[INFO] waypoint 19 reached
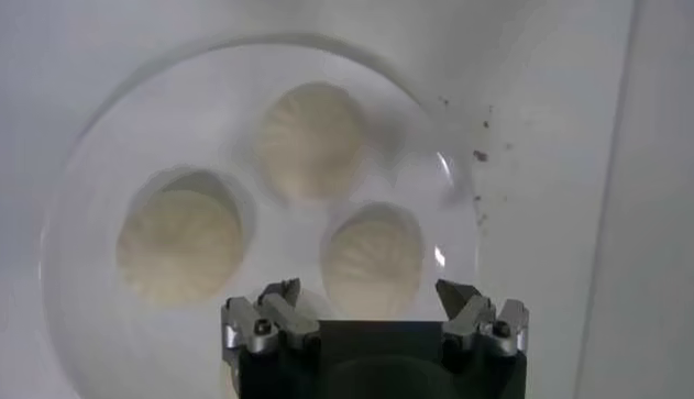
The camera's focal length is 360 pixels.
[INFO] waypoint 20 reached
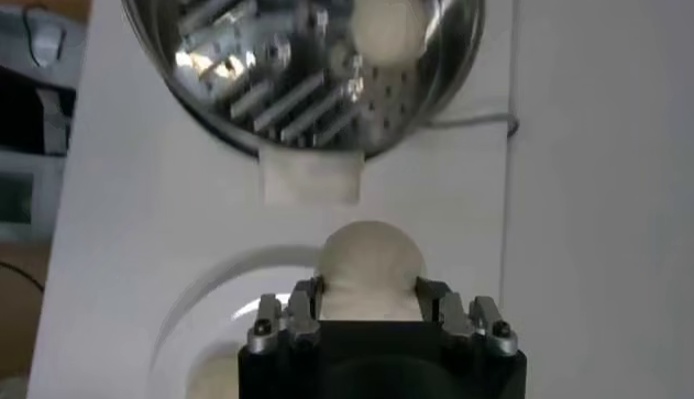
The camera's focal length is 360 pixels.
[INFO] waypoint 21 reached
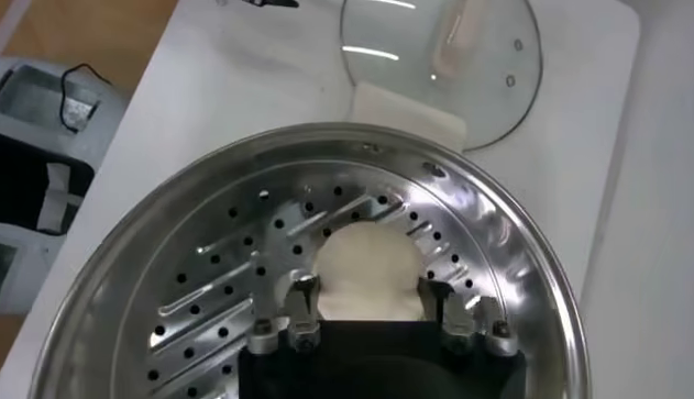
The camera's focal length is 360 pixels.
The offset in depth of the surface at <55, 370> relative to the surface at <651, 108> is -30.4 cm.
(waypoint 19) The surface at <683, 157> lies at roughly 35.9 cm from the camera.
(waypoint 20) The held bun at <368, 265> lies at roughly 21.7 cm from the camera.
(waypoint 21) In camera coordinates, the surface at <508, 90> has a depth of 47.2 cm.
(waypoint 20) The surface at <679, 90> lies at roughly 62.3 cm from the camera.
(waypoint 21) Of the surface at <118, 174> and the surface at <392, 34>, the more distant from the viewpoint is the surface at <392, 34>.
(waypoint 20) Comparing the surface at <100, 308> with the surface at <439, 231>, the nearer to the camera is the surface at <100, 308>.
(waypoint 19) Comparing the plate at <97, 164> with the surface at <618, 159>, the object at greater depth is the surface at <618, 159>.
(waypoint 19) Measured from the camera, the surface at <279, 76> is 26.3 cm away.
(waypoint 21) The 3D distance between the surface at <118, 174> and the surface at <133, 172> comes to 1.5 cm.
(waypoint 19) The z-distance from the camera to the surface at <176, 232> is 25.8 cm.
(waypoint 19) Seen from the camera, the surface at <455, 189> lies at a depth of 30.6 cm.
